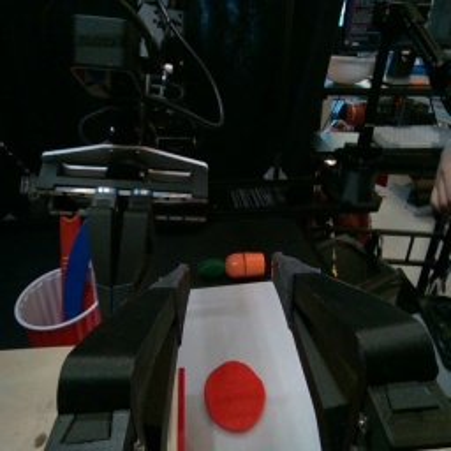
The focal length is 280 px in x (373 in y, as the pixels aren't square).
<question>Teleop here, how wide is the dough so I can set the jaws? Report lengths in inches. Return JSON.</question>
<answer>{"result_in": 3.0}</answer>
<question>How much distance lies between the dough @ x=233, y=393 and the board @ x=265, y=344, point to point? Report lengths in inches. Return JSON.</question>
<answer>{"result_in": 3.6}</answer>
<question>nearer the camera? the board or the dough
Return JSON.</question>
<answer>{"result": "dough"}</answer>
